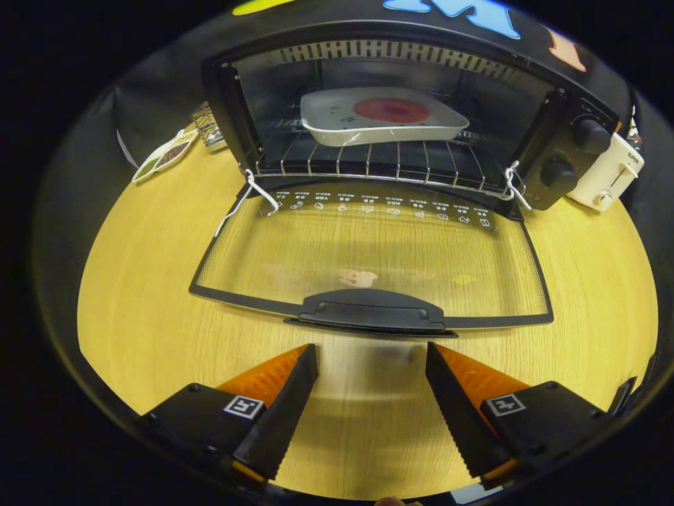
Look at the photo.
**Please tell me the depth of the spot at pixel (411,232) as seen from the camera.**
~7.4 inches

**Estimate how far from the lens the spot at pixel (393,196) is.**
~8.4 inches

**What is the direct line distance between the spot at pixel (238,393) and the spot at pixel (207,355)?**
~4.0 inches

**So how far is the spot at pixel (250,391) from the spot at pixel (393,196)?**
~8.4 inches

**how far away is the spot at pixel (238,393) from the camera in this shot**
~3.1 inches

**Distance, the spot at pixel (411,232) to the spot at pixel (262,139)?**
~6.9 inches

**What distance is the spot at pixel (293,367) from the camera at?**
~4.4 inches

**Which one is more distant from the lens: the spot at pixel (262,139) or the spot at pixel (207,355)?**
the spot at pixel (262,139)

